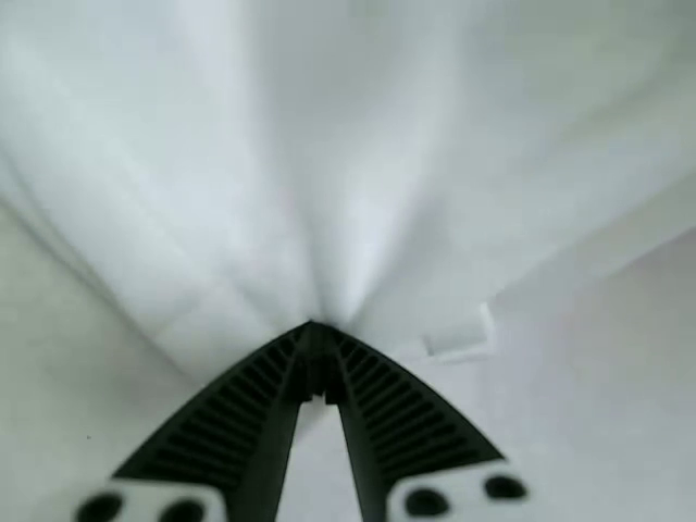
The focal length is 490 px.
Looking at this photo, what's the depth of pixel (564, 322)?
Approx. 116 mm
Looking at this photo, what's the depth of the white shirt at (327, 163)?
Approx. 141 mm
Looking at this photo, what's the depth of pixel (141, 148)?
Approx. 137 mm
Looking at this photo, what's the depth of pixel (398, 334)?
Approx. 146 mm
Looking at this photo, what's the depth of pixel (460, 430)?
Approx. 96 mm
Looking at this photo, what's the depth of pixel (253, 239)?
Approx. 143 mm
